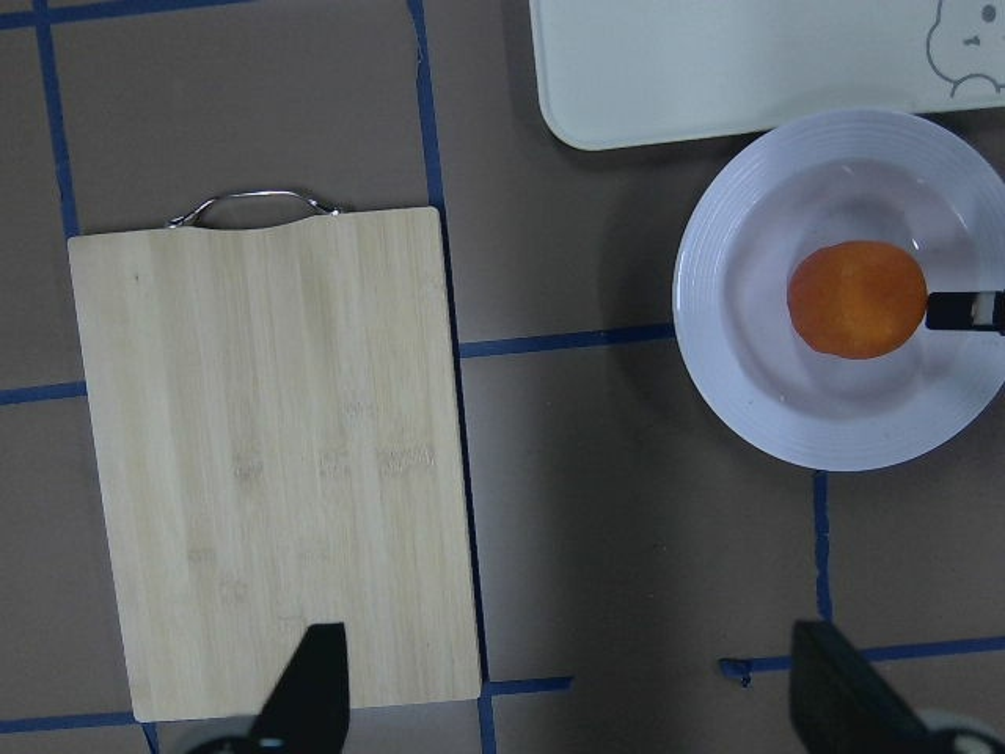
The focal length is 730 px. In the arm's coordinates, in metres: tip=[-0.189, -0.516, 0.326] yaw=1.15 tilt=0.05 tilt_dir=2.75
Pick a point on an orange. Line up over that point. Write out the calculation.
Orange: pixel (856, 291)
Where the gripper would land: (530, 433)
Offset right in the picture: about 0.183 m
Offset up in the picture: about 0.087 m
Picture right, in the arm's axes = (cos(yaw), sin(yaw)) = (cos(1.15), sin(1.15)) = (0.408, 0.913)
Picture up, in the arm's axes = (-sin(yaw), cos(yaw)) = (-0.913, 0.408)
Move = offset right * picture right + offset up * picture up = 0.183 * (0.408, 0.913) + 0.087 * (-0.913, 0.408) = (-0.005, 0.203) m
Goal = tip + move = (-0.189, -0.516) + (-0.005, 0.203) = (-0.194, -0.313) m
Length of the move = sqrt((-0.005)^2 + 0.203^2) = 0.203 m
Lined up before the move (within 0.02 m)? 0.203 >= 0.02, so no
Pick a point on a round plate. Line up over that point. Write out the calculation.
Round plate: pixel (828, 179)
Where the gripper would land: (530, 433)
Offset right in the picture: about 0.188 m
Offset up in the picture: about 0.160 m
Picture right, in the arm's axes = (cos(yaw), sin(yaw)) = (cos(1.15), sin(1.15)) = (0.408, 0.913)
Picture up, in the arm's axes = (-sin(yaw), cos(yaw)) = (-0.913, 0.408)
Move = offset right * picture right + offset up * picture up = 0.188 * (0.408, 0.913) + 0.160 * (-0.913, 0.408) = (-0.069, 0.237) m
Goal = tip + move = (-0.189, -0.516) + (-0.069, 0.237) = (-0.258, -0.279) m
Length of the move = sqrt((-0.069)^2 + 0.237^2) = 0.247 m
Lined up before the move (within 0.02 m)? 0.247 >= 0.02, so no
